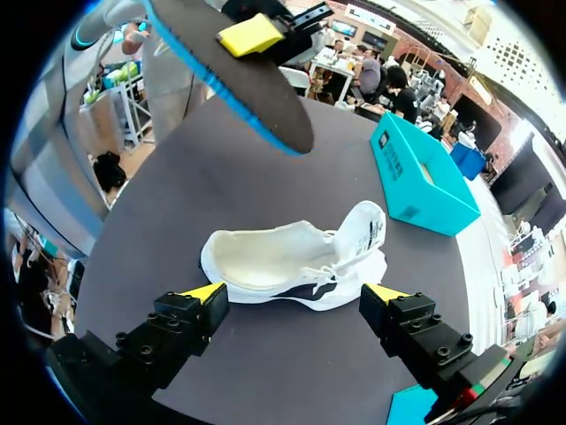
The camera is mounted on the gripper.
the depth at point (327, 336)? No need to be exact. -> 25 centimeters
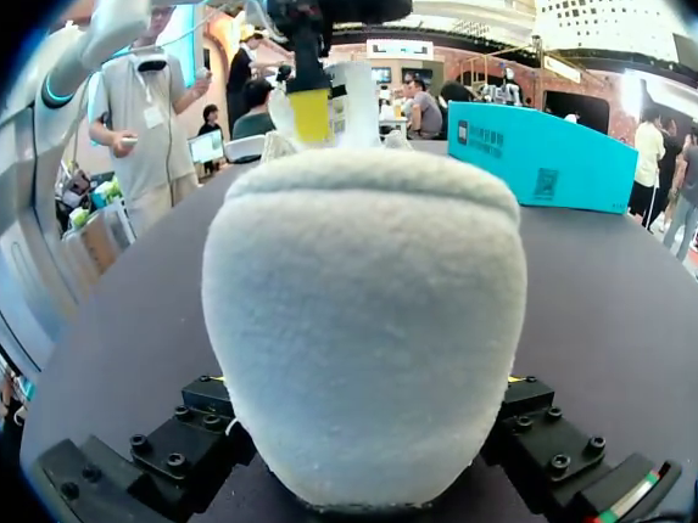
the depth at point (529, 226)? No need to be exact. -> 25 centimeters
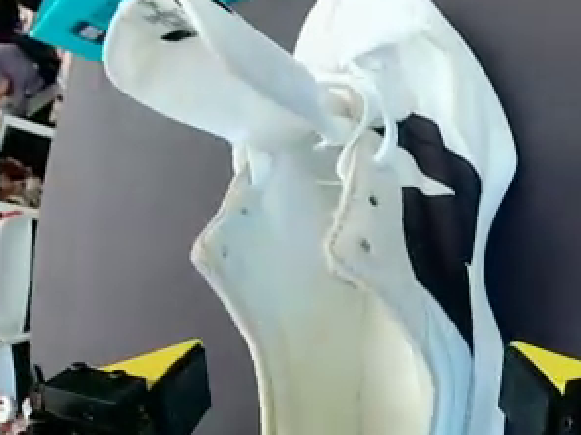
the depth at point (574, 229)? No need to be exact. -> 16 centimeters
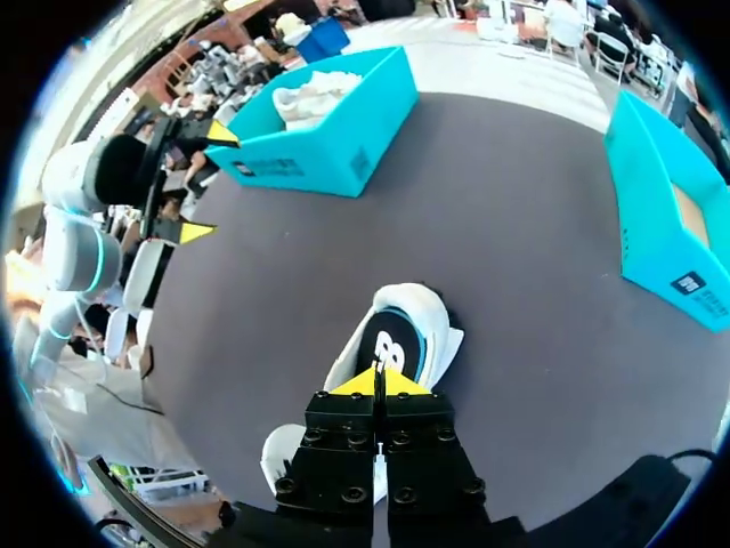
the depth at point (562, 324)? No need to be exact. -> 22 centimeters
